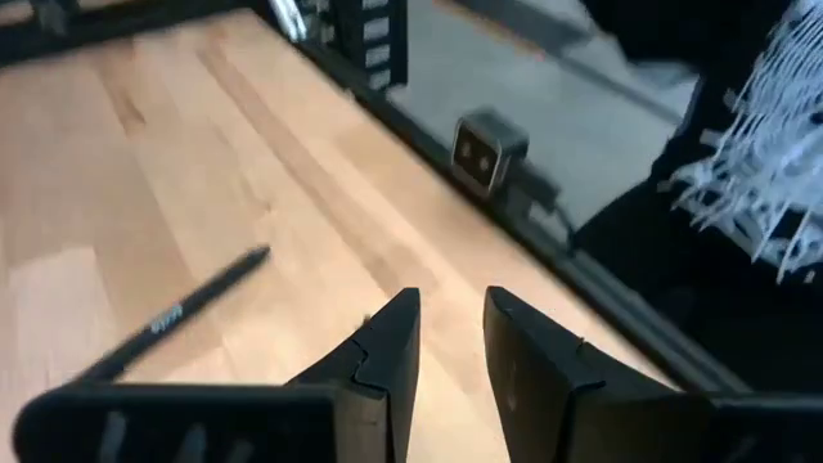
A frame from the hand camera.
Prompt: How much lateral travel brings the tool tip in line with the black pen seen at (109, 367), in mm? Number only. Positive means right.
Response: -174

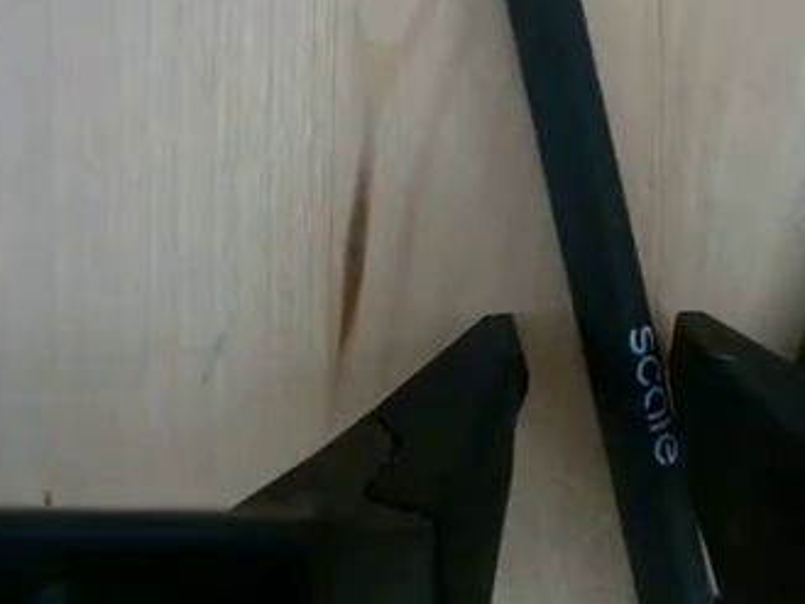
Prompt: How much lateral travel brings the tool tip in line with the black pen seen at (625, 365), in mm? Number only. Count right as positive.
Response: 4

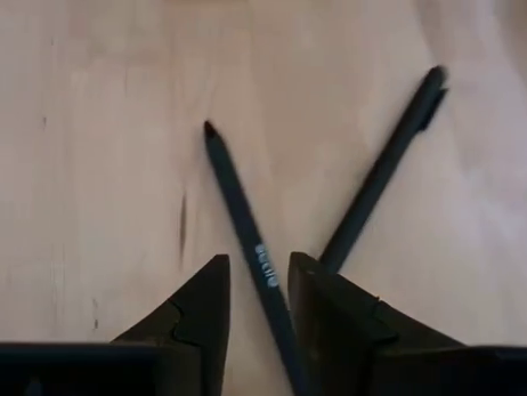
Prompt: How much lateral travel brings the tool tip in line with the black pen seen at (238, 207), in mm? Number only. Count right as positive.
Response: -1

